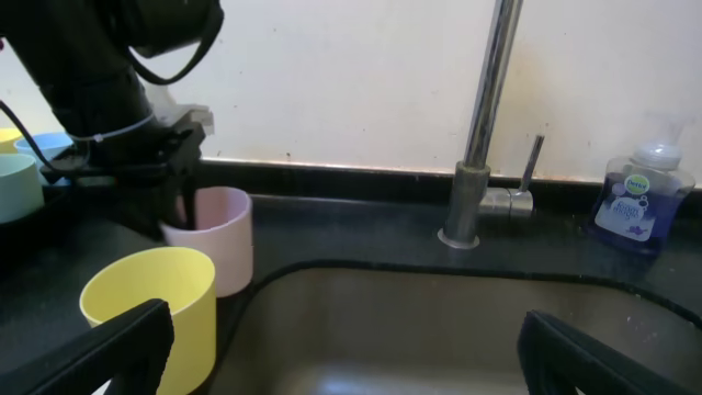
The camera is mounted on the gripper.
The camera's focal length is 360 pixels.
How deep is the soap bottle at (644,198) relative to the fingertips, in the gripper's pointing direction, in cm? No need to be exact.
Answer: The approach depth from the fingertips to the soap bottle at (644,198) is about 27 centimetres.
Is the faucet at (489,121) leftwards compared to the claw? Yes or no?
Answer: no
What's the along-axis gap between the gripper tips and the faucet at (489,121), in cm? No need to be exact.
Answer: The remaining forward travel before the fingers are even with the faucet at (489,121) is 28 centimetres.
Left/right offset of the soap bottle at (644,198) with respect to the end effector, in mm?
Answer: The horizontal offset in the image from the tool tip to the soap bottle at (644,198) is 300 millimetres right.
